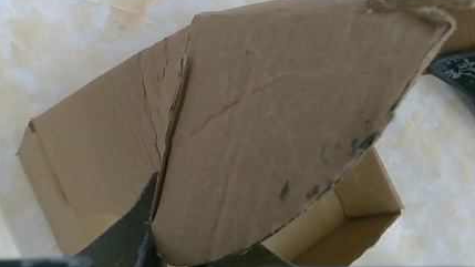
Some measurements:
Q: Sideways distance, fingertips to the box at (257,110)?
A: 15 mm right.
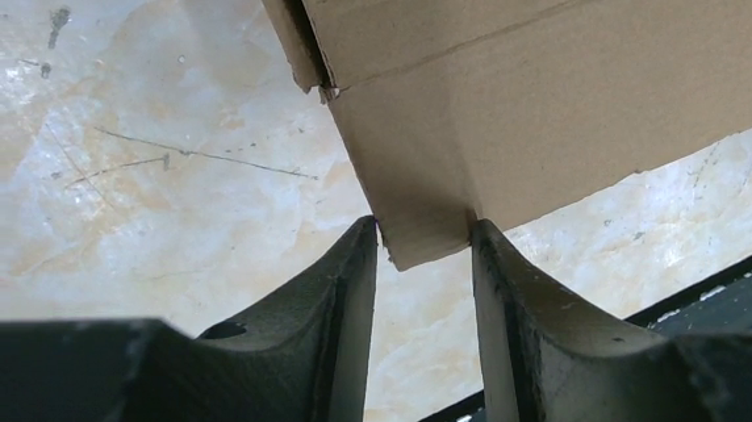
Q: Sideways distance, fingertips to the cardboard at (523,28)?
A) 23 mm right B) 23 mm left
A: A
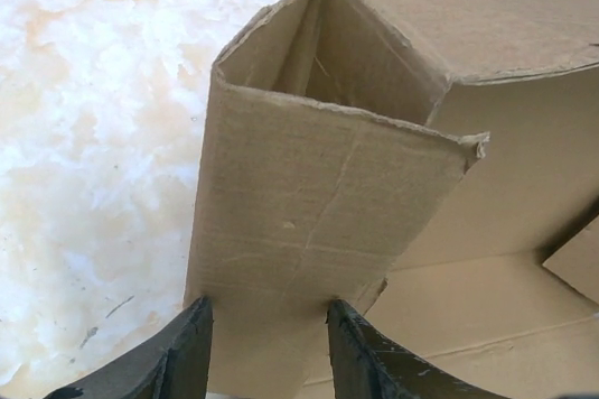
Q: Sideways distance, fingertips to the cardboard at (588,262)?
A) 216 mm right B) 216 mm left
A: A
